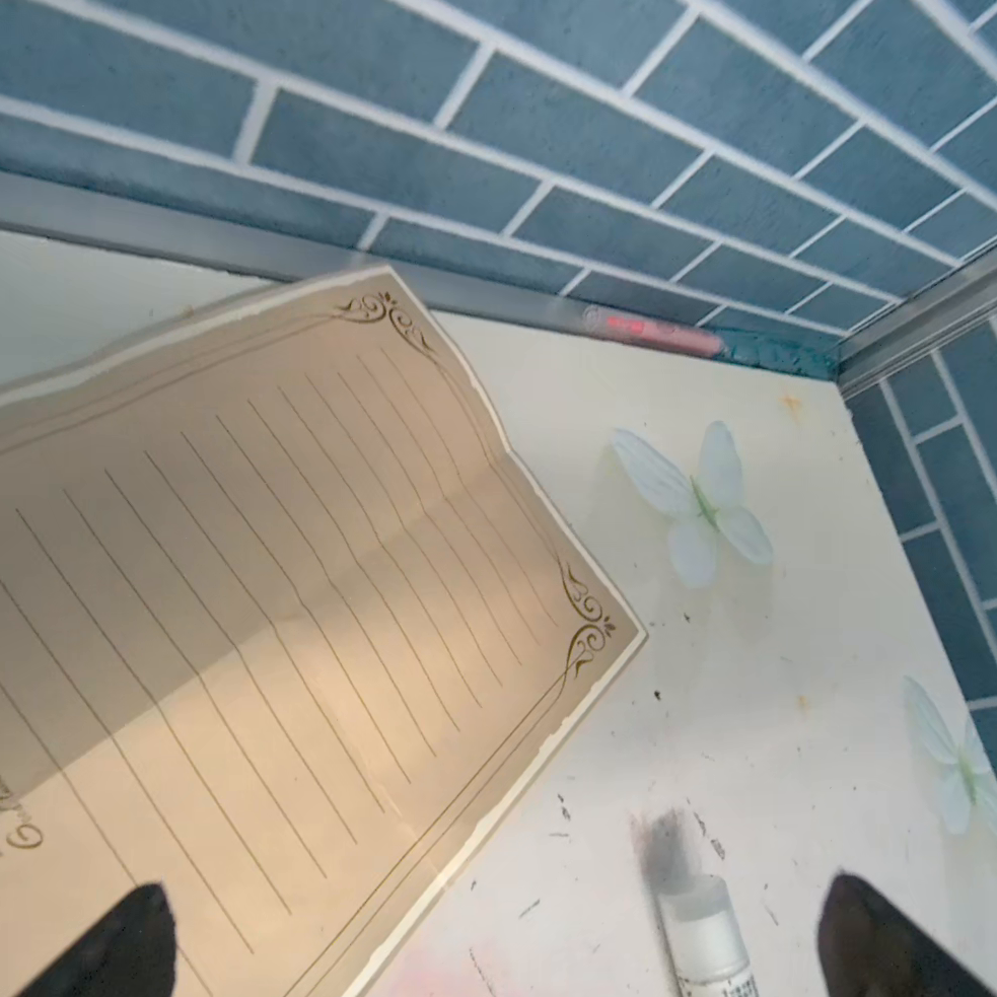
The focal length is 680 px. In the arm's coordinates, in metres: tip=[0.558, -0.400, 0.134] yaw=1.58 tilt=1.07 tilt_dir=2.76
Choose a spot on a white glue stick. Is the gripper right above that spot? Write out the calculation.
White glue stick: at (709, 967)
Where the gripper would land: (227, 910)
Offset right in the image ≈ 0.158 m
Offset up in the image ≈ -0.017 m
Image right, in the arm's axes = (cos(yaw), sin(yaw)) = (cos(1.58), sin(1.58)) = (-0.009, 1.000)
Image up, in the arm's axes = (-sin(yaw), cos(yaw)) = (-1.000, -0.009)
Move = offset right × image right + offset up × image up = 0.158 × (-0.009, 1.000) + (-0.017) × (-1.000, -0.009) = (0.016, 0.158) m
Target = tip + move = (0.558, -0.400) + (0.016, 0.158) = (0.574, -0.242) m
Distance to move = √(0.016² + 0.158²) = 0.159 m
Lined up (within 0.02 m)? 0.159 ≥ 0.02, so no
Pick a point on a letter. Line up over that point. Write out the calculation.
Letter: at (134, 609)
Where the gripper would land: (227, 910)
Offset right in the image ≈ -0.038 m
Offset up in the image ≈ 0.069 m
Image right, in the arm's axes = (cos(yaw), sin(yaw)) = (cos(1.58), sin(1.58)) = (-0.009, 1.000)
Image up, in the arm's axes = (-sin(yaw), cos(yaw)) = (-1.000, -0.009)
Move = offset right × image right + offset up × image up = -0.038 × (-0.009, 1.000) + 0.069 × (-1.000, -0.009) = (-0.069, -0.039) m
Target = tip + move = (0.558, -0.400) + (-0.069, -0.039) = (0.489, -0.439) m
Distance to move = √((-0.069)² + (-0.039)²) = 0.079 m
Lined up to begin with (within 0.02 m)? 0.079 ≥ 0.02, so no
